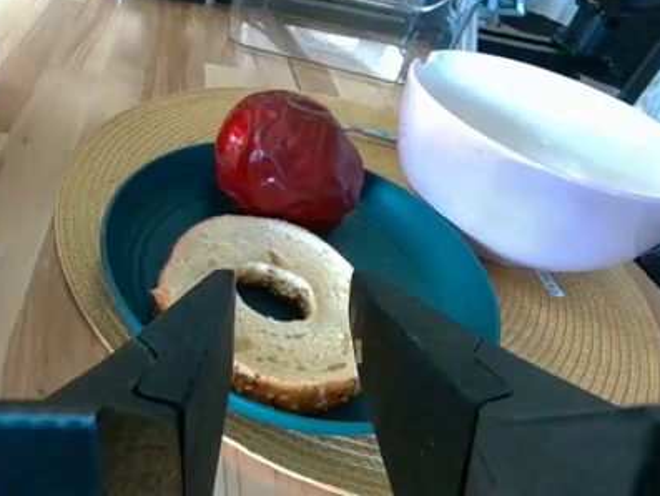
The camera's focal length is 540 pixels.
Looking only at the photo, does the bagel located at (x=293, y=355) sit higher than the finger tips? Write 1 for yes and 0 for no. 0.
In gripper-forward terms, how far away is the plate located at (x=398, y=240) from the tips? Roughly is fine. Around 20 cm to go.
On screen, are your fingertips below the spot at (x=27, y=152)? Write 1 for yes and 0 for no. 1.
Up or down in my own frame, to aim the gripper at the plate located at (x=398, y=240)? Move the gripper down.
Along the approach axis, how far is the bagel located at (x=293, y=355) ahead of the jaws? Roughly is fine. Looks like 9 cm.
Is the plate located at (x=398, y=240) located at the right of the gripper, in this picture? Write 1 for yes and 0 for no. 1
